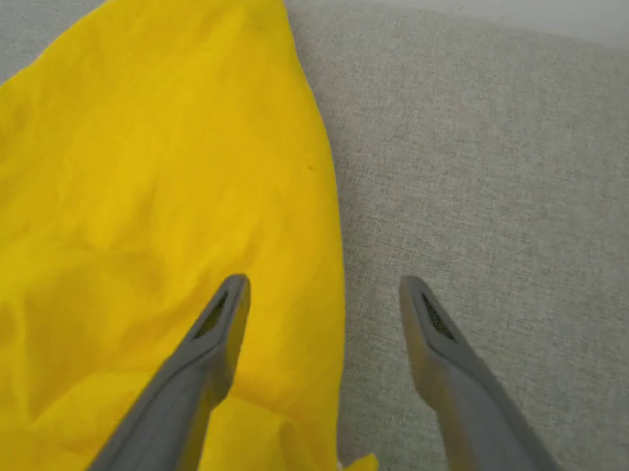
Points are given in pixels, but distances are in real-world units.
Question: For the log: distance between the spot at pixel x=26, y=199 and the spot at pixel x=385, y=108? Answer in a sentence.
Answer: The vector from the spot at pixel x=26, y=199 to the spot at pixel x=385, y=108 has a length of 167 mm.

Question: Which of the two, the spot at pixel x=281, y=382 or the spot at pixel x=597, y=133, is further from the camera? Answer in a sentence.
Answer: Of the pair the spot at pixel x=281, y=382 and the spot at pixel x=597, y=133, the one farther out is the spot at pixel x=597, y=133.

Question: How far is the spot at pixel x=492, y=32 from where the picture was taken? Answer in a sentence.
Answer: The camera depth at the spot at pixel x=492, y=32 is 230 mm.

